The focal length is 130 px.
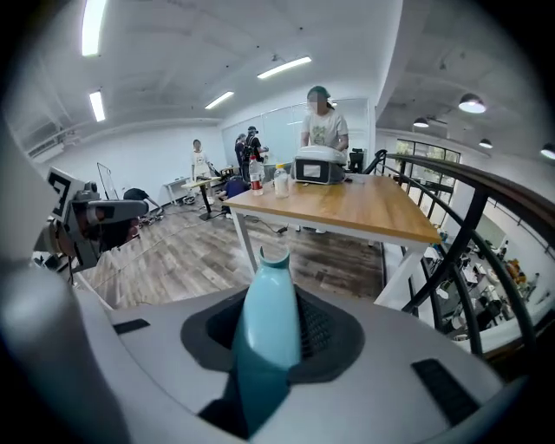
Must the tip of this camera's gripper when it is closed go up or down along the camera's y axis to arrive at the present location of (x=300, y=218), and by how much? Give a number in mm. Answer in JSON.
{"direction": "up", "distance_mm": 58}

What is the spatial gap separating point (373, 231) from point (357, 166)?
184.63 inches

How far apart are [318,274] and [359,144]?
174.94 inches

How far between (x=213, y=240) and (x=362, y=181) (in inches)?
73.97

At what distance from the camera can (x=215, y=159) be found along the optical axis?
5.041 meters

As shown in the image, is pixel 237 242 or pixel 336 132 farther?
pixel 237 242

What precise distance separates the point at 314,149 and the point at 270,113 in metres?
4.015

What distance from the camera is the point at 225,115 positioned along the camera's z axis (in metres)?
4.353

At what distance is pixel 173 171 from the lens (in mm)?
3803

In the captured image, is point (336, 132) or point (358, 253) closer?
point (336, 132)

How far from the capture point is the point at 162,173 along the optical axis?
3.523 m

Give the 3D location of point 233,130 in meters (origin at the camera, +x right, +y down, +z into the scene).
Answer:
(-1.696, -3.569, 4.479)

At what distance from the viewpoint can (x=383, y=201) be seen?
1.691ft

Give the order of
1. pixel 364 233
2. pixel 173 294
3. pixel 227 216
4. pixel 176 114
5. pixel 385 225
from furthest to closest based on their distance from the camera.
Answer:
pixel 176 114, pixel 227 216, pixel 173 294, pixel 364 233, pixel 385 225

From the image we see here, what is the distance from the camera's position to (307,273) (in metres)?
1.131

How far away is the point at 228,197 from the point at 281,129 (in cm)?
299.5

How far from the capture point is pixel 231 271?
1234mm

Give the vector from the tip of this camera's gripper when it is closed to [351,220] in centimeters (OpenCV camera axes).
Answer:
(26.4, -5.2, 30.7)

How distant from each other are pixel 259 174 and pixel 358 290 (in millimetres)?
1147

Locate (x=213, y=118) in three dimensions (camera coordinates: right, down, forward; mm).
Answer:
(-2540, -4138, 4225)

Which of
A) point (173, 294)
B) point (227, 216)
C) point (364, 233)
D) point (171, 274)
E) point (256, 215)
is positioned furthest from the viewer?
point (227, 216)

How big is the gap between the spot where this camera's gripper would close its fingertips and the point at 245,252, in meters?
0.893

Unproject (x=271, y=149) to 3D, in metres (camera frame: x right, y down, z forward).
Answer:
(-0.153, -2.350, 4.041)

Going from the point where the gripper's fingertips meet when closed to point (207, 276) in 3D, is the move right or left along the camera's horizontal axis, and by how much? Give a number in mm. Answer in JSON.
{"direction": "left", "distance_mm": 694}

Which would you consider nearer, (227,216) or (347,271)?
(347,271)

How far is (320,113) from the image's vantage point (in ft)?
3.349

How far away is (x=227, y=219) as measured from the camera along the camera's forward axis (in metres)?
2.320
